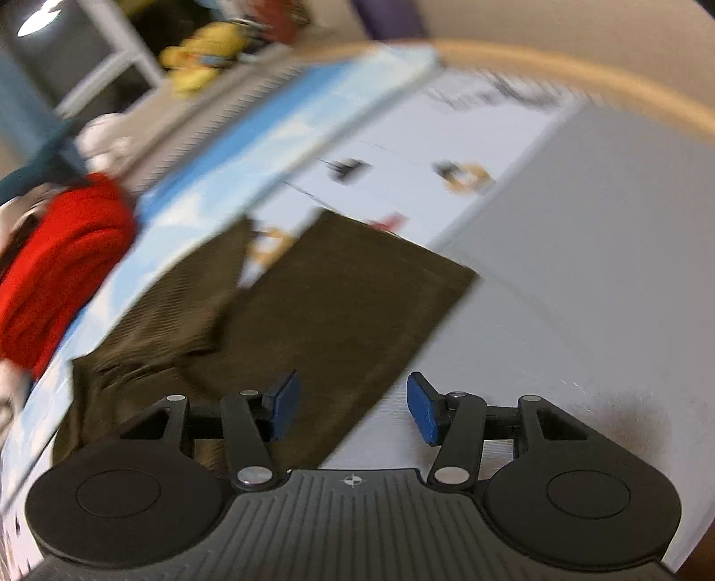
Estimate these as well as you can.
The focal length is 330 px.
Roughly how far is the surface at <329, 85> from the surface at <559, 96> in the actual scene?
The real-world distance between the surface at <329, 85> and the surface at <559, 96> is approximately 658 millimeters.
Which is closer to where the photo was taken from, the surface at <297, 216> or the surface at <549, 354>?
Weighing the surface at <297, 216> against the surface at <549, 354> for camera distance, the nearer is the surface at <549, 354>.
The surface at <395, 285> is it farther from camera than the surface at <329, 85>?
No.
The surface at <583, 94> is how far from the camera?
The picture puts the surface at <583, 94> at a depth of 378 millimeters.
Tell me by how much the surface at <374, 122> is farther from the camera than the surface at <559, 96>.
The depth of the surface at <374, 122> exceeds that of the surface at <559, 96> by 162 millimeters.
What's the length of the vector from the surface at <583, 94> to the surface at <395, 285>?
The distance from the surface at <583, 94> to the surface at <395, 285> is 473 millimeters.
